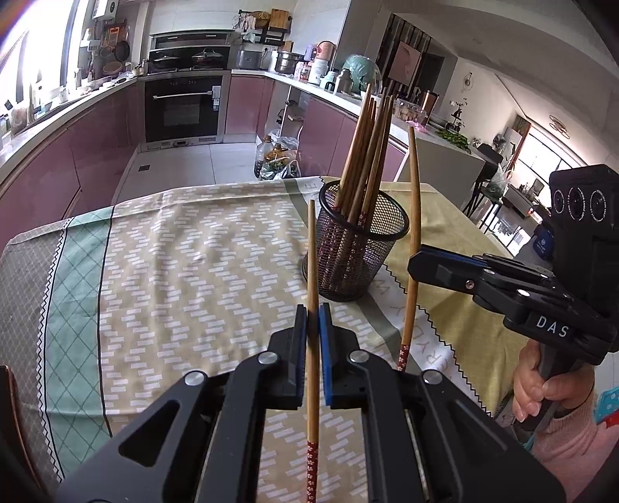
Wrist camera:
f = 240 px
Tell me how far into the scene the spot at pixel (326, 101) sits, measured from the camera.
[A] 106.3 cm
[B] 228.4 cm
A

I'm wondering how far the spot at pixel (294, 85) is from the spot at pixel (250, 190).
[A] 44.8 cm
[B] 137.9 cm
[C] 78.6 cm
B

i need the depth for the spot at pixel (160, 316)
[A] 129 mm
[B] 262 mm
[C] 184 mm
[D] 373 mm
C

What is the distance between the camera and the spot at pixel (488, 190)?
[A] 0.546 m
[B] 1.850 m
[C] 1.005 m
B

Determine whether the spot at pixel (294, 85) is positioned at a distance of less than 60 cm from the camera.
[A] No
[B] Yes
A

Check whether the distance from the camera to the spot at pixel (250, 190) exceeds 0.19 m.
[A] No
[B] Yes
B

